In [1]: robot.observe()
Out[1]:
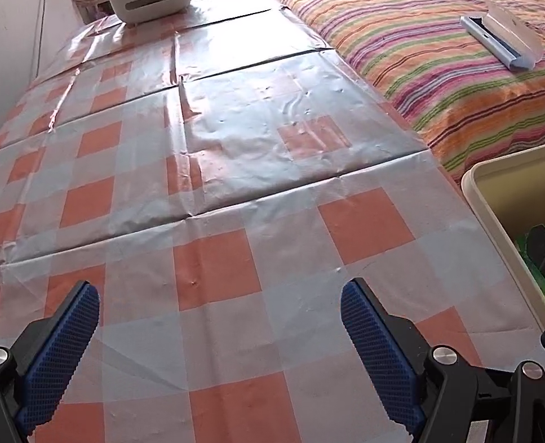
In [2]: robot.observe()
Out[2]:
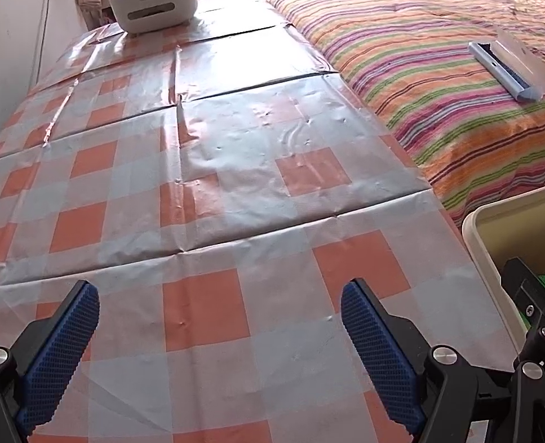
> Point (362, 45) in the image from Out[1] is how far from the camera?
Around 46.8cm
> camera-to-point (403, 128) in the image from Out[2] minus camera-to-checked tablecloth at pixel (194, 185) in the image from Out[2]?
Around 6.9cm
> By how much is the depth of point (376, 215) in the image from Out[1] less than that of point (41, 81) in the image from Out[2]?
35.3cm
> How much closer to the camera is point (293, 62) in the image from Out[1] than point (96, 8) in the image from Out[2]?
89.3cm
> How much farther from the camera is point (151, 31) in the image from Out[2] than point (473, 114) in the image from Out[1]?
36.2cm
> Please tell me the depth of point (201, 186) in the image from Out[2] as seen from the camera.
Around 31.3cm
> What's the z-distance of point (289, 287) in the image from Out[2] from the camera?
Around 23.7cm
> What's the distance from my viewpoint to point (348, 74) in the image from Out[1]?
Around 39.2cm
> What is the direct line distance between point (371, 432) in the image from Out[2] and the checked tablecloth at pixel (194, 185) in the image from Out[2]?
Around 25.1cm
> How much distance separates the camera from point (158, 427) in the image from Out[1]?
Around 16.8cm
